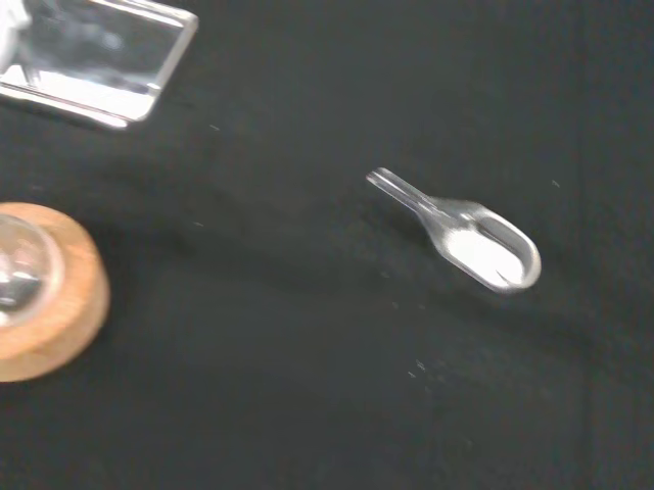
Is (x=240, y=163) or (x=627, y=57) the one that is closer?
(x=240, y=163)

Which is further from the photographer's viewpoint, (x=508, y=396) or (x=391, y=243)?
(x=391, y=243)

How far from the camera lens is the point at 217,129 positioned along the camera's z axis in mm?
375

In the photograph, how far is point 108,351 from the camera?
29.8 centimetres

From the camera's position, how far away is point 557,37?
1.507 feet

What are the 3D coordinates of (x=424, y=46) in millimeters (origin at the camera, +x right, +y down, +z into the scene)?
(66, -139, 436)

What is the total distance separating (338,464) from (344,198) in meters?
0.149

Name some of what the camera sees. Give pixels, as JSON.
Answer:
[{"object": "cork ring", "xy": [46, 307]}]

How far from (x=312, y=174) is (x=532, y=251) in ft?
0.439

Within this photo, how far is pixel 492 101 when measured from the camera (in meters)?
0.417

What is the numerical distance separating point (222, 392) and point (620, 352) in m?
0.208

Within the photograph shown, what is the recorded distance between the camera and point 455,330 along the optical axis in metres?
0.327

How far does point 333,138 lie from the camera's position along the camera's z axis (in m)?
0.383

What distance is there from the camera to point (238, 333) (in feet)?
1.022

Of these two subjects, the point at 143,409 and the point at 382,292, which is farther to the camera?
the point at 382,292

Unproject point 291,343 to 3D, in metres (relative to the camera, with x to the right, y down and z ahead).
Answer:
(-0.019, 0.049, 0.312)

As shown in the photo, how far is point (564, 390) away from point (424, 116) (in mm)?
187

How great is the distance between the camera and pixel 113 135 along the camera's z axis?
36.1 cm
